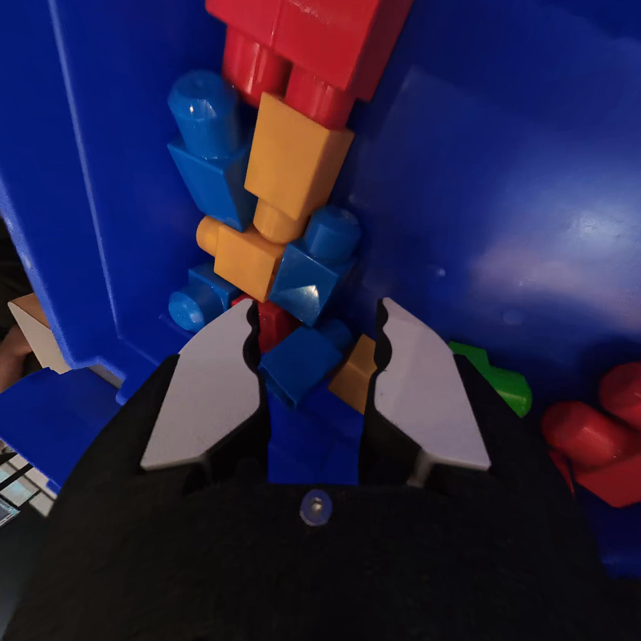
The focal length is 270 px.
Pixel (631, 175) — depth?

About 0.096 m.

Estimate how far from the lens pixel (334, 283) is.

About 0.133 m.

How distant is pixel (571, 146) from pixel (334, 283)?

About 0.103 m.

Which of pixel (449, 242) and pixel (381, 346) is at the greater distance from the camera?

Pixel (449, 242).

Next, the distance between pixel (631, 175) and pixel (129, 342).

About 0.244 m.

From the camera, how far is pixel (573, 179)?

About 0.103 m.

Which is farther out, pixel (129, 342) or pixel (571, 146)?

Pixel (129, 342).

